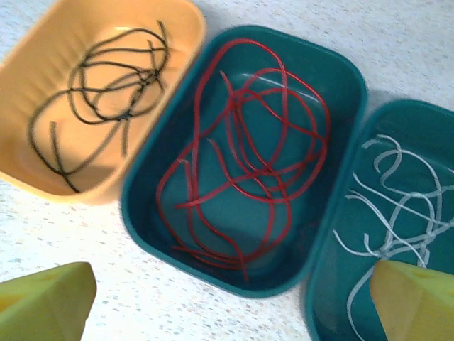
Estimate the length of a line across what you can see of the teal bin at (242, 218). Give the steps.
Actual size ≈ 16.1 cm
Edges: (157, 122), (330, 191)
Size in pixels = √((330 − 157)² + (191 − 122)²) = 186 px
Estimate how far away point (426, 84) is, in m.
0.344
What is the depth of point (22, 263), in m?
0.266
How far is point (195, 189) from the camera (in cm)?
28.6
